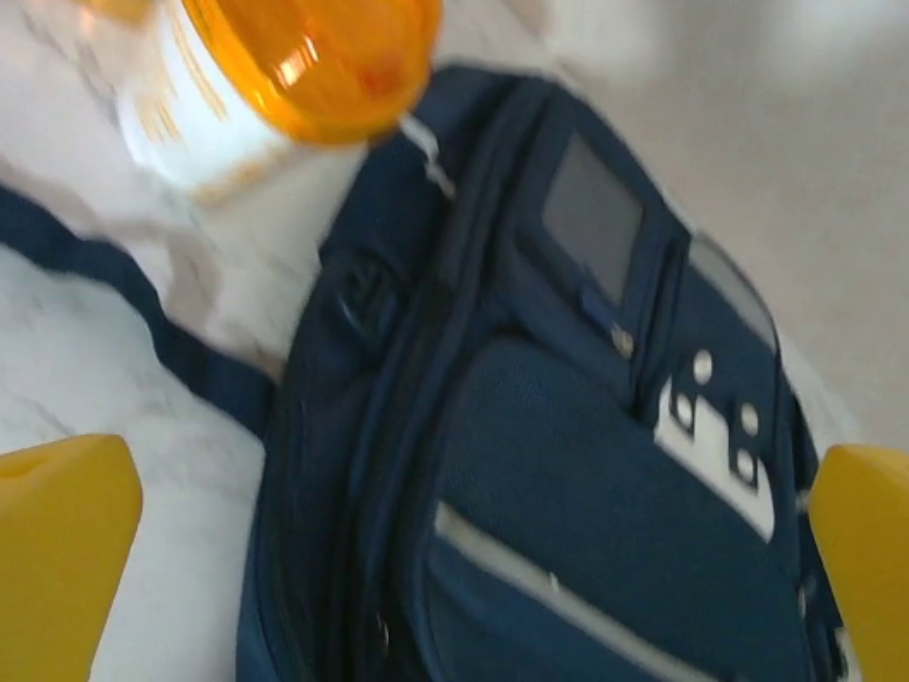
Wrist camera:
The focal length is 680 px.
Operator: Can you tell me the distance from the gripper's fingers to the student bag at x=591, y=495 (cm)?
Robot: About 21.5cm
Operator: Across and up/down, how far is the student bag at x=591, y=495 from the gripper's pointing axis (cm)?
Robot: Right 5.0cm, down 15.7cm
